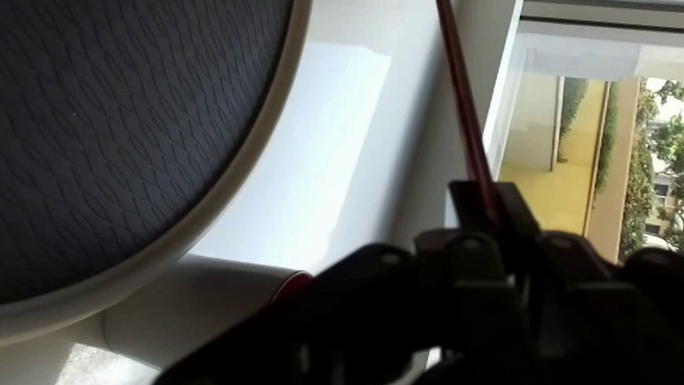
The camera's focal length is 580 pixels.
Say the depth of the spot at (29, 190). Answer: 0.271 m.
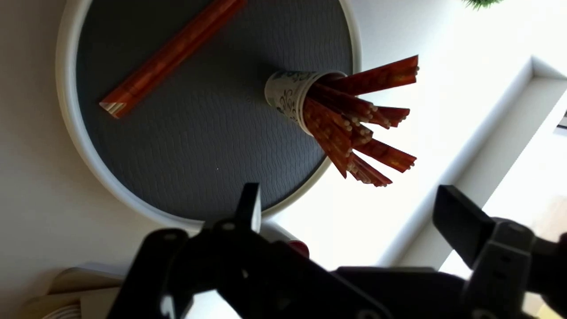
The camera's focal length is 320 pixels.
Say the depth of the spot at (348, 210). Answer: 0.739 m.
